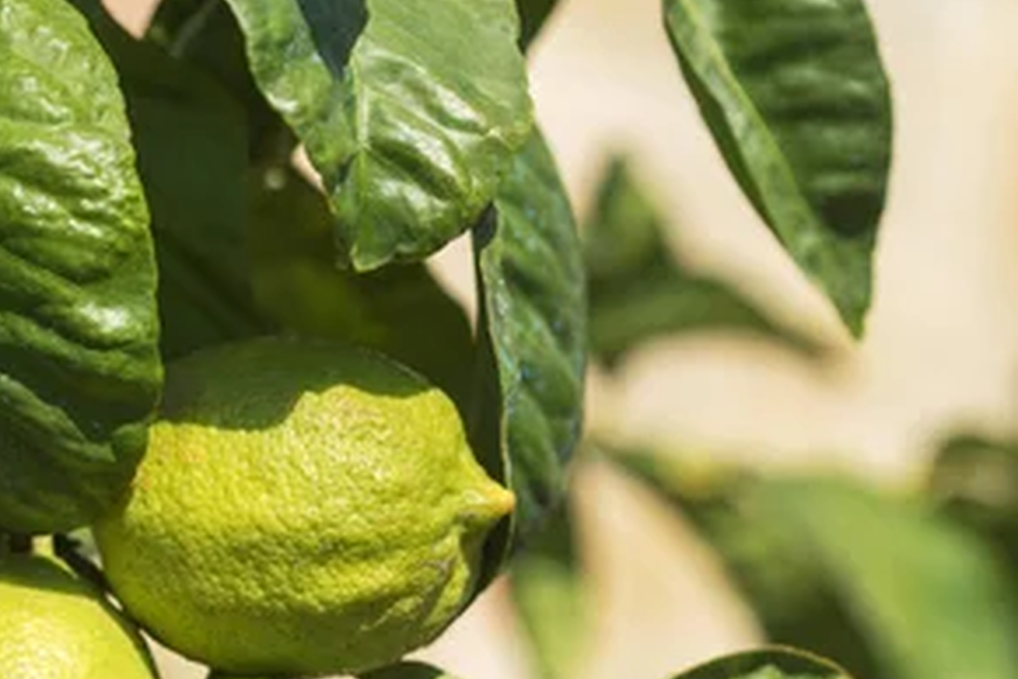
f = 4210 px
The green lemon at (x=299, y=512) has a depth from the camera of 82 cm.
Between the spot at pixel (x=358, y=614) and the spot at pixel (x=414, y=299), the distance is 15 cm.
A straight line from the green lemon at (x=299, y=512) to the spot at pixel (x=481, y=152) would be 8 cm long.
The camera sees the spot at pixel (x=358, y=614) at a depth of 83 cm.
